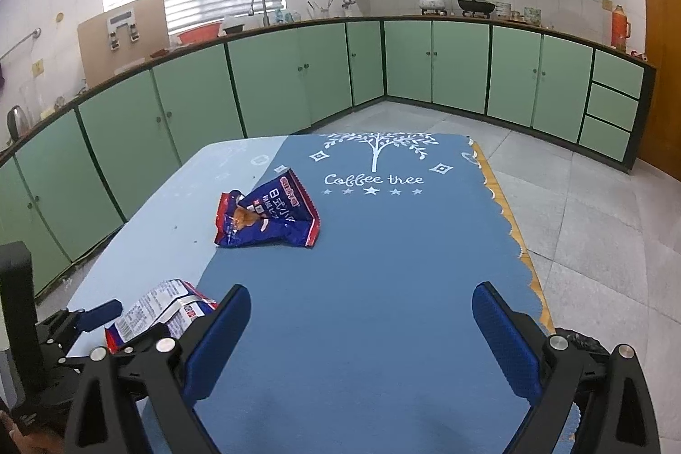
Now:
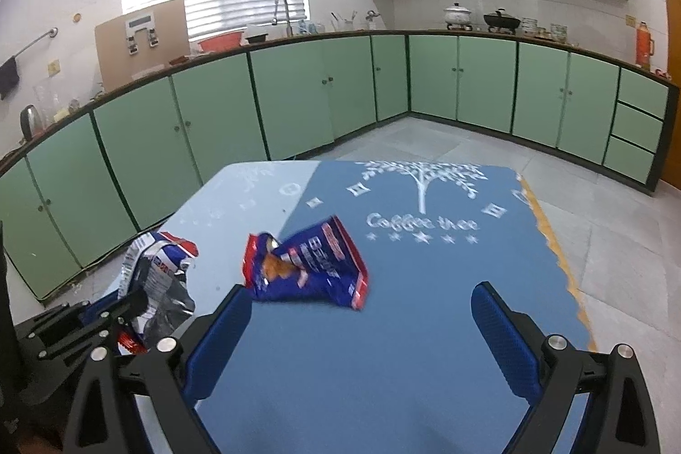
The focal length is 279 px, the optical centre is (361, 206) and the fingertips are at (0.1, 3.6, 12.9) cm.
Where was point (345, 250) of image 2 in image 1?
[300, 199]
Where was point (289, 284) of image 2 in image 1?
[253, 231]
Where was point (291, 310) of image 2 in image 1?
[254, 252]
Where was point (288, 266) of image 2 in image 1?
[253, 217]
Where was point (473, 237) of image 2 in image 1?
[418, 190]
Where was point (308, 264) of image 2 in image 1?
[269, 212]
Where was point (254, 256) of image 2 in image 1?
[226, 211]
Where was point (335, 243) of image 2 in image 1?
[291, 193]
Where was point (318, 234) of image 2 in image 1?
[277, 186]
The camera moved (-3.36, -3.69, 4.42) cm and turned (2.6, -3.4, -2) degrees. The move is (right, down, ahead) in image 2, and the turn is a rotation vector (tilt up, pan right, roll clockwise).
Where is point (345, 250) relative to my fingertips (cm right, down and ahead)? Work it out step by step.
Same point in image 1: (300, 199)
Lens distortion: small
Corrected for the turn = (300, 199) rotated by (-2.6, 3.4, 2) degrees = (317, 210)
Parallax in y = 210 − 250 = -40 px
Pixels from centre = 210 − 206 = 4 px
Depth = (focal length × move down − pixels from centre × move ahead) / parallax = (279 × (-3.69) − 4 × 4.42) / (-40) = (-1029.51 − 17.68) / (-40) = -1047.19 / (-40) = 26.2 cm
Right of the camera = (x − centre x) × depth / focal length = (345 − 361) × 26.2 / 279 = -1.5 cm
Down from the camera = (y − centre y) × depth / focal length = (250 − 206) × 26.2 / 279 = 4.1 cm
From the fingertips = (right, down, depth) − fingertips = (-1.5, 4.1, 26.2) − (0.1, 3.6, 12.9) = (-1.6, 0.5, 13.3) cm
Between the fingers? no
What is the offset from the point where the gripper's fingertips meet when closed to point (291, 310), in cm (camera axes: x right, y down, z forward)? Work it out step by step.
Same point in image 1: (254, 252)
Lens distortion: too large to triangulate
Estimated depth ≈ 23.4 cm
Right of the camera ≈ -6.4 cm
Down from the camera ≈ 9.4 cm
From the fingertips = (right, down, depth) − fingertips = (-6.4, 9.4, 23.4) − (0.1, 3.6, 12.9) = (-6.5, 5.8, 10.5) cm
Between the fingers? no
